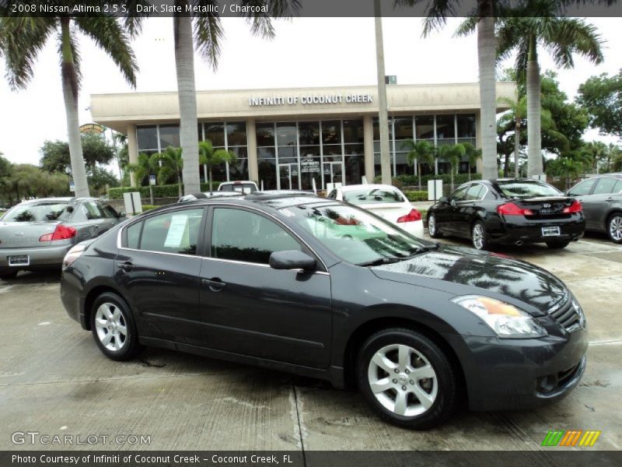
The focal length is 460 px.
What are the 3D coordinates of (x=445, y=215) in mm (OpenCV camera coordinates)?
(3052, -396, 10406)

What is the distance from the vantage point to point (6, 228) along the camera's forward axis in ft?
25.5

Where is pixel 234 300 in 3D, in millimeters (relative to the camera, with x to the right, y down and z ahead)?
(-578, 507, 3469)

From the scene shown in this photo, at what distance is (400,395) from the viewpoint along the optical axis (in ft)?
9.52

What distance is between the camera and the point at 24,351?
477cm

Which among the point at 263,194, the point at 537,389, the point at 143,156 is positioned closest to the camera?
the point at 537,389

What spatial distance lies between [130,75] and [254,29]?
6348mm

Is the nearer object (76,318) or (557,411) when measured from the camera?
(557,411)

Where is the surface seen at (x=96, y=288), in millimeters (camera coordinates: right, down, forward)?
(-2058, 525, 4402)

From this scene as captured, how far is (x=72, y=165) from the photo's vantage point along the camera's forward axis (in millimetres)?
14789

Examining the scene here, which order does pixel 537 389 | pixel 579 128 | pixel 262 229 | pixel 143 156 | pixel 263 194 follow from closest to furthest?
1. pixel 537 389
2. pixel 262 229
3. pixel 263 194
4. pixel 143 156
5. pixel 579 128

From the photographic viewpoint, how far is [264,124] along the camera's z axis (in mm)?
29672

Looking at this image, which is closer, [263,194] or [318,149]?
[263,194]

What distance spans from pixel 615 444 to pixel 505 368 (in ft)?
2.66

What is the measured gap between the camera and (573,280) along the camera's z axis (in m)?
6.69

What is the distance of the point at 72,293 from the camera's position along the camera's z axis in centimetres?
459

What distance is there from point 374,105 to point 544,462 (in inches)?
1063

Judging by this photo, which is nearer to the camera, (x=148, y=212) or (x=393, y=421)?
(x=393, y=421)

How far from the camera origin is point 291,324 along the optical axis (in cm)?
324

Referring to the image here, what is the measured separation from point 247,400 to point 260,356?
1.17 ft

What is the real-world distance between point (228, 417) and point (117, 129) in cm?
3103

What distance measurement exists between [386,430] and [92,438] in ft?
6.27

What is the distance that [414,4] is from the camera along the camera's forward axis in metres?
14.5
